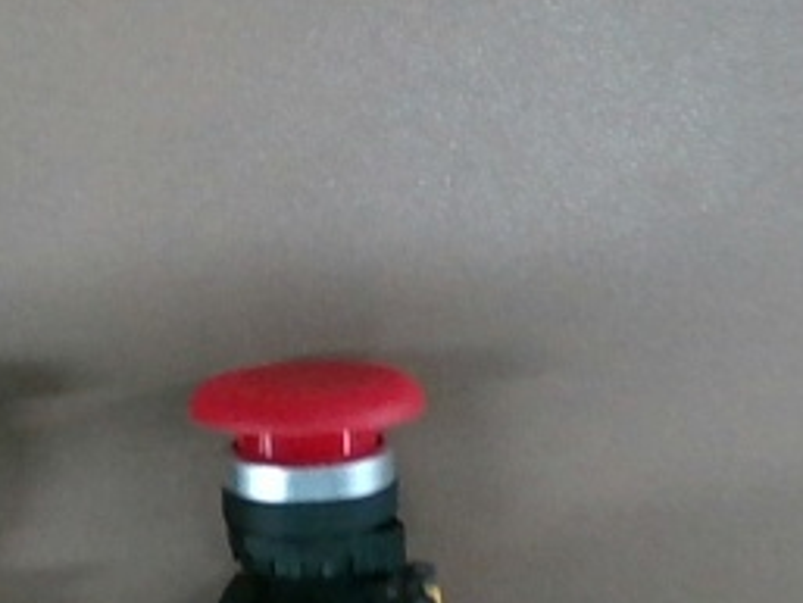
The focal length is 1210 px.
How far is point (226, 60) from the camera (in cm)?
21.5
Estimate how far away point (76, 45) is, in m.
0.214
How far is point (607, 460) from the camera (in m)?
0.225
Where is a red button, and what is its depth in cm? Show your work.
Pixel: (295, 413)
Edges: (192, 412), (420, 412)
Size in pixels = 420 − 192 = 228 px
True size ≈ 3.7 cm
Distance from the camera = focal length × true size ÷ size in pixels = 1210 × 3.7 ÷ 228 = 19.6 cm
